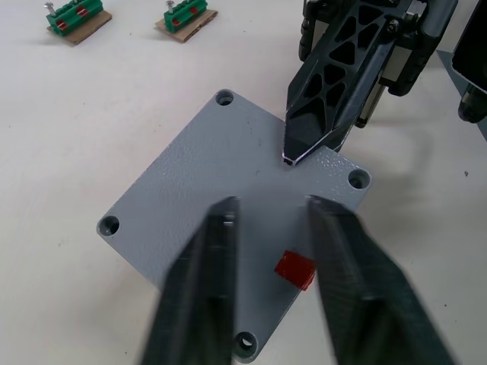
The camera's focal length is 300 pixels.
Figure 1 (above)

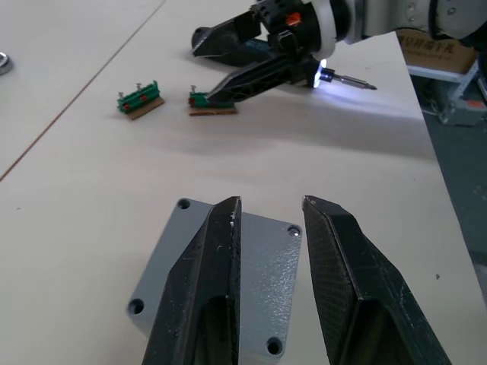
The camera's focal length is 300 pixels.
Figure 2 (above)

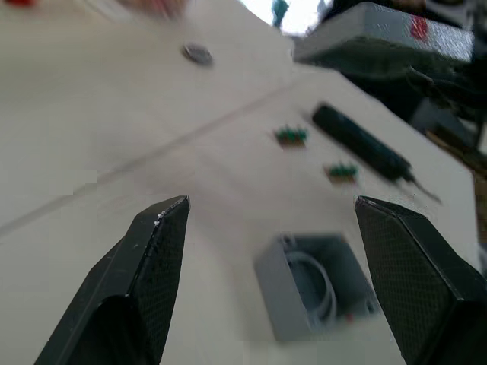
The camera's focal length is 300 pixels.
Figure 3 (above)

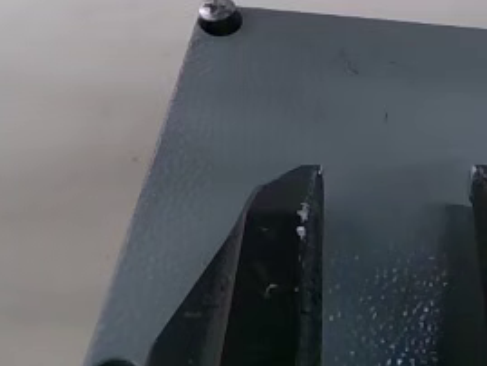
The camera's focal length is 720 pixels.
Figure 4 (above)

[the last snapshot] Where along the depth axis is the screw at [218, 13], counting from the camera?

Maybe 12.5 cm.

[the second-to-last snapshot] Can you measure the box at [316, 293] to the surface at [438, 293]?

Roughly 19.4 cm.

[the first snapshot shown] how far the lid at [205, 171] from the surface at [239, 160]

Straight line: 1.4 cm.

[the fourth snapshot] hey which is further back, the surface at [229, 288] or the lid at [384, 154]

I think the lid at [384, 154].

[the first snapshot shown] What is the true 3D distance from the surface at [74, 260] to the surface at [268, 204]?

It comes to 11.5 cm.

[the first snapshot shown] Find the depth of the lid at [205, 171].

Looks like 11.5 cm.

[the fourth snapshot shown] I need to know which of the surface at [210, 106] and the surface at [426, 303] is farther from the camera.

The surface at [210, 106] is farther.

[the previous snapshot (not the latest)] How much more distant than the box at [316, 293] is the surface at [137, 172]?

Close to 3.8 cm.

